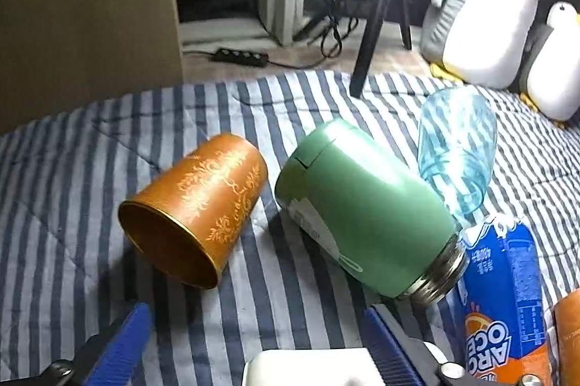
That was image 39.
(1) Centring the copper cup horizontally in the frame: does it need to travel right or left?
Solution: right
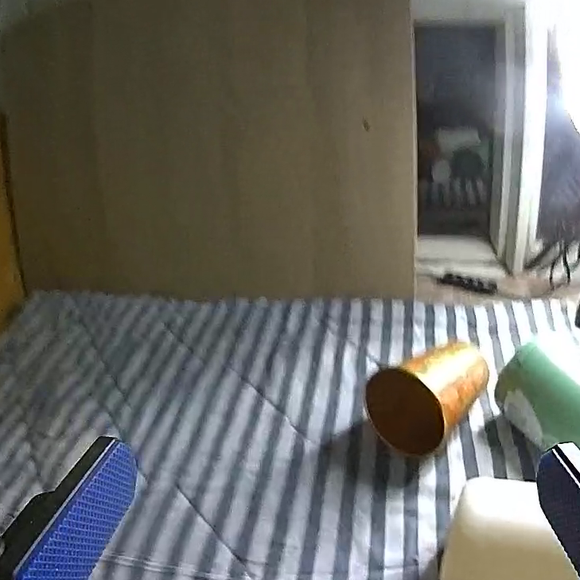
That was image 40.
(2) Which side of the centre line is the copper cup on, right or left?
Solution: right
